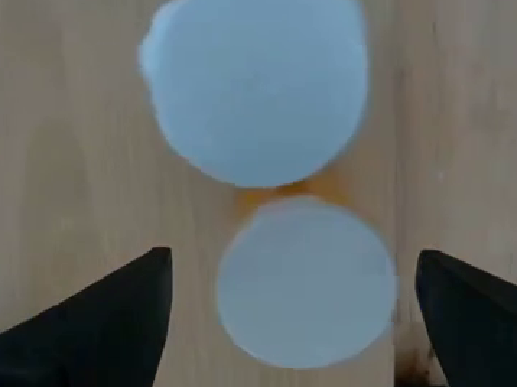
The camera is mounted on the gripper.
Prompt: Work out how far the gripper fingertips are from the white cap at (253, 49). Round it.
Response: 2 inches.

